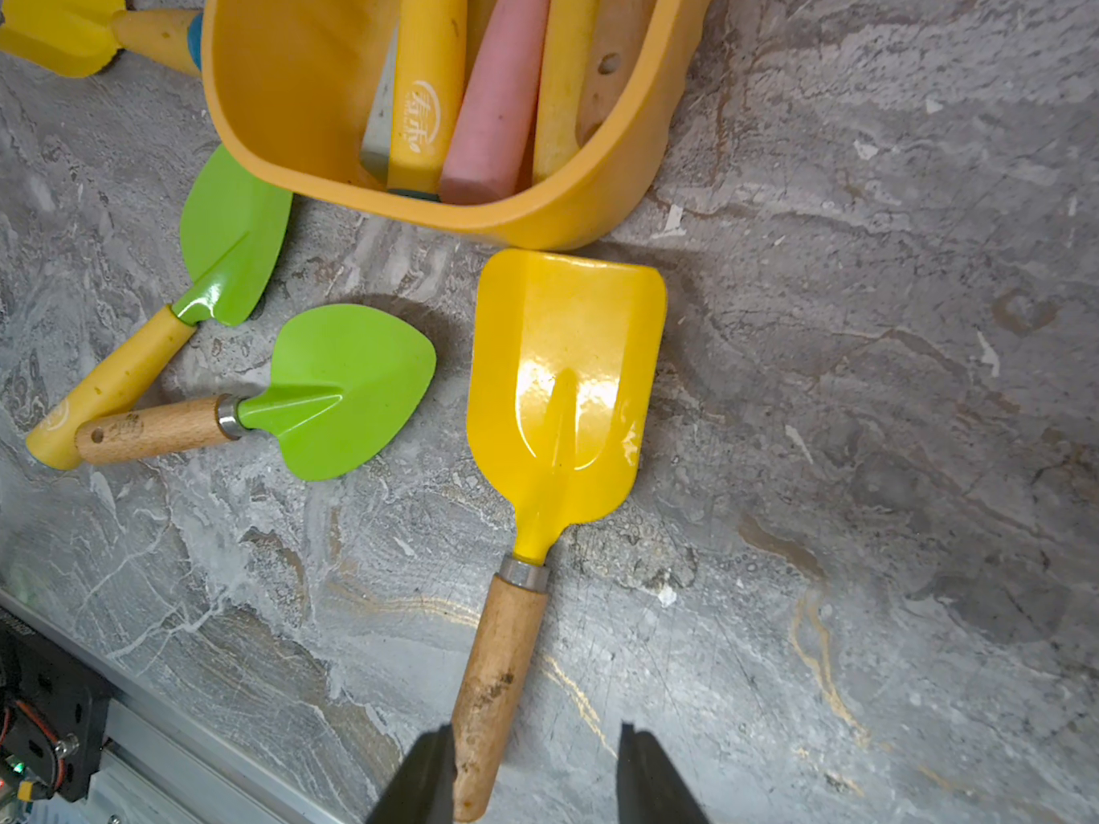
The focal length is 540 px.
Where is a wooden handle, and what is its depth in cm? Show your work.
Pixel: (515, 608)
Edge pixels: (458, 693), (515, 709)
Apparent size = sqrt((515 - 458)**2 + (709 - 693)**2) = 59 px
Actual size ~ 2.1 cm
Depth = focal length * actual size / apparent size = 540 * 2.1 / 59 = 19.2 cm
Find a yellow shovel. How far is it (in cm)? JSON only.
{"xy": [568, 316], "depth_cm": 18.9}
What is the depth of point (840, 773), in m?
0.173
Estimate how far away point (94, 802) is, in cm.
31.6
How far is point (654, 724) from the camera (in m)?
0.195
